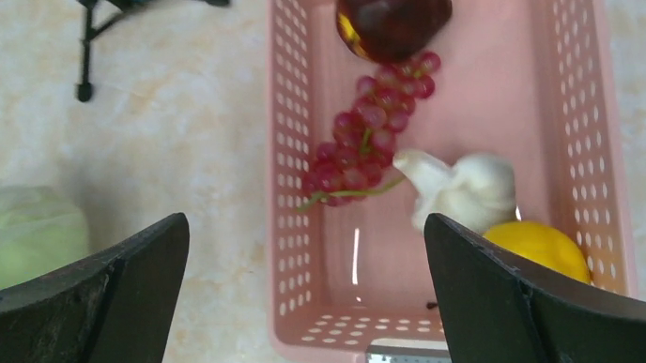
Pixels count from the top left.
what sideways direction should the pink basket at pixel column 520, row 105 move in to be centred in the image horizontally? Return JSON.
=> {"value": "left"}
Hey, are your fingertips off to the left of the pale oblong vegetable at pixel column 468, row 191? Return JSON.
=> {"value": true}
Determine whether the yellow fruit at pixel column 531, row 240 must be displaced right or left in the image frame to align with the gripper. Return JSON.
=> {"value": "left"}
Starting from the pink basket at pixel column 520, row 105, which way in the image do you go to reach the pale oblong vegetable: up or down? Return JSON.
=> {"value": "down"}
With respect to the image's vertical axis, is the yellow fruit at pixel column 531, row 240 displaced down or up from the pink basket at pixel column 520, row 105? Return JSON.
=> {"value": "down"}
